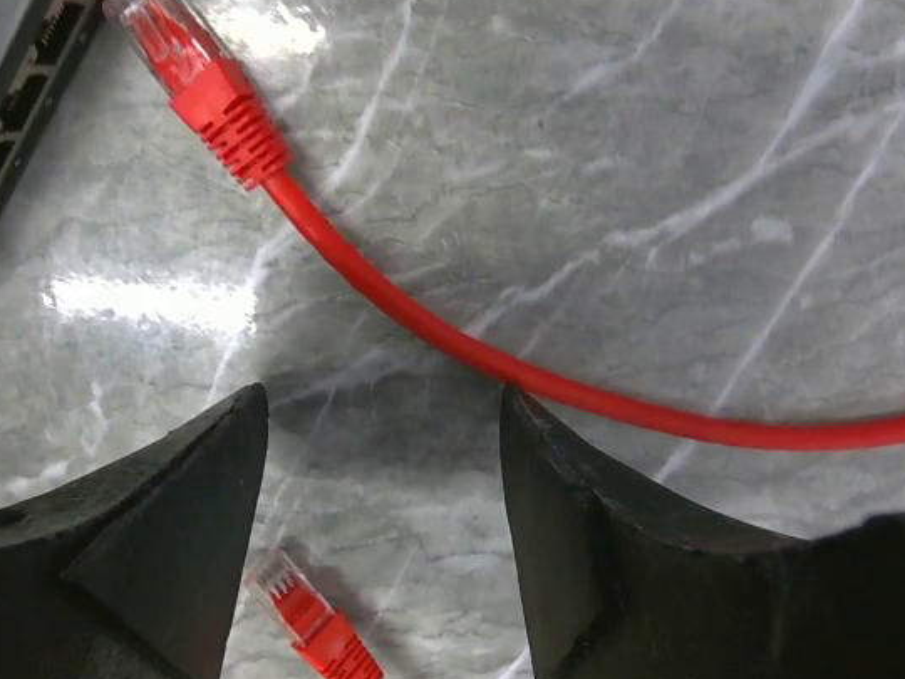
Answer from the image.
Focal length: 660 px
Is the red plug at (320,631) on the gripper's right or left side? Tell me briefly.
With the gripper as reference, the red plug at (320,631) sits to the left.
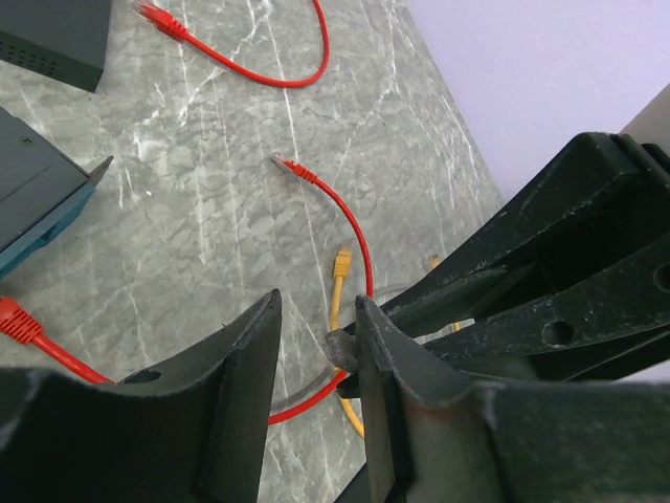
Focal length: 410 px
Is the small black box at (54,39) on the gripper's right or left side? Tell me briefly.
With the gripper as reference, the small black box at (54,39) sits to the left.
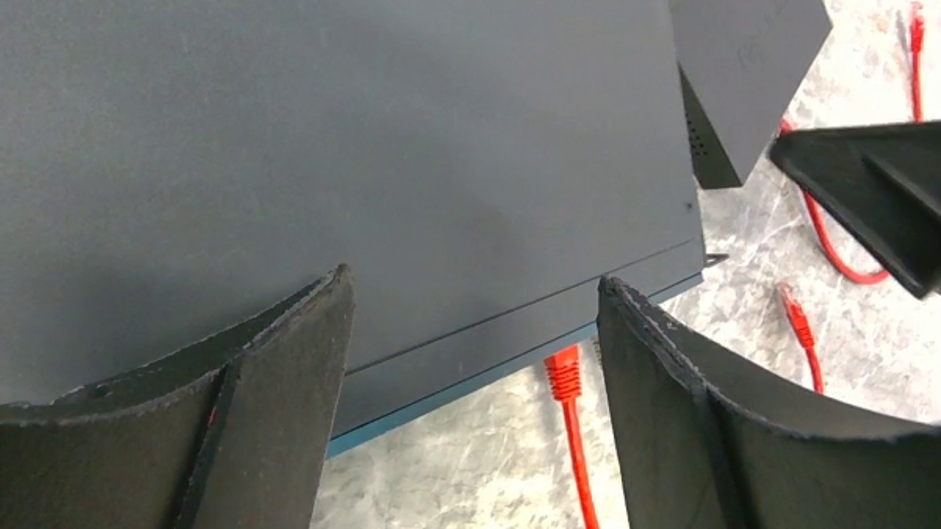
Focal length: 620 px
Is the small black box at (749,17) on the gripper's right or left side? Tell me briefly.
With the gripper as reference, the small black box at (749,17) sits to the right.
